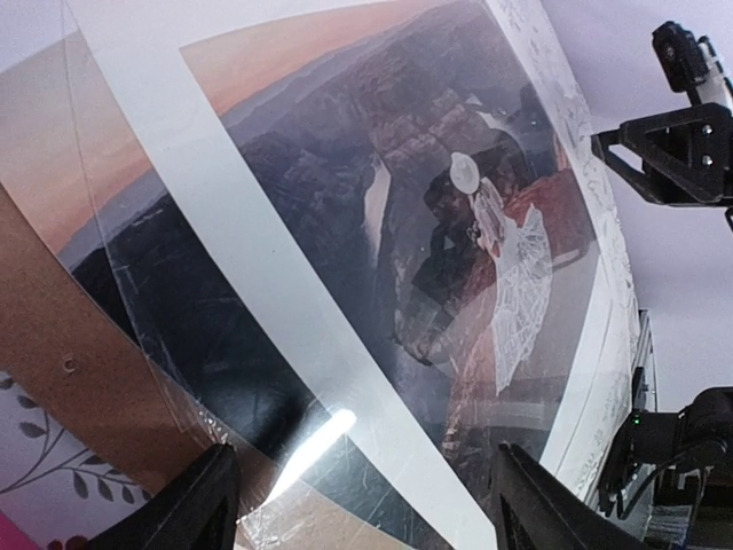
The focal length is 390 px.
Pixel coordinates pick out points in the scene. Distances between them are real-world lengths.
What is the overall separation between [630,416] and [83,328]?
492mm

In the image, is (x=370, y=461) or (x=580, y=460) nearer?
(x=370, y=461)

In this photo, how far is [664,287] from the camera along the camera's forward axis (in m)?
0.438

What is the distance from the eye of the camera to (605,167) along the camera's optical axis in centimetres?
40.3

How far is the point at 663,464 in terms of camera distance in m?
0.299

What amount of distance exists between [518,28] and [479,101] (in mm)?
161

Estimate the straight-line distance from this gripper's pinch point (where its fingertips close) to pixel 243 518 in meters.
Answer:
0.044

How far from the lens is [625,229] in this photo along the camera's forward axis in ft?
1.412

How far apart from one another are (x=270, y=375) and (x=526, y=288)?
0.524ft

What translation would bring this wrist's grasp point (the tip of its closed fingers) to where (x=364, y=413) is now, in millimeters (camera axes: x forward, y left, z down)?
(36, 0, -2)

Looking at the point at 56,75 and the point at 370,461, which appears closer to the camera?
the point at 56,75

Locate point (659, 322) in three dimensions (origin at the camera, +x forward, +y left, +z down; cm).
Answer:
(47.3, -45.0, 8.0)

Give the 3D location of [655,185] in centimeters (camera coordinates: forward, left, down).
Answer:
(23.7, -22.4, -6.5)

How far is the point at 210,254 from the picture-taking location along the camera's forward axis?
103 mm

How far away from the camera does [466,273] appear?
0.572ft

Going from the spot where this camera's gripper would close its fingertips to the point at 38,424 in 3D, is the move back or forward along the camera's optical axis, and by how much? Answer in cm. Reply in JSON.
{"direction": "back", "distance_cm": 2.4}

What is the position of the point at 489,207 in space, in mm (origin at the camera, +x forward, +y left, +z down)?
(195, -66, -32)

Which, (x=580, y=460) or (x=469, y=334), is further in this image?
(x=580, y=460)

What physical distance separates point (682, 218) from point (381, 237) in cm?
45.7

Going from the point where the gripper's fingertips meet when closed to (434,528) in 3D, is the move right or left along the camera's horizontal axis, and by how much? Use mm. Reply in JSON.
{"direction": "right", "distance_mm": 32}

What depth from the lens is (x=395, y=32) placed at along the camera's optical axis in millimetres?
167

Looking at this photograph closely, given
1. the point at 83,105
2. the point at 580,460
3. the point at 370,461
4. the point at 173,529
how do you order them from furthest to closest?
the point at 580,460 > the point at 370,461 > the point at 83,105 > the point at 173,529

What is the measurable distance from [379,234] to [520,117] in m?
0.168

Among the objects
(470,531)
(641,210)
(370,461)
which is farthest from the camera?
(641,210)

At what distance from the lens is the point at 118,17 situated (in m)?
0.086

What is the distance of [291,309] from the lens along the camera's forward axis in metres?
0.117

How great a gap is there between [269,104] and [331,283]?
0.063 metres
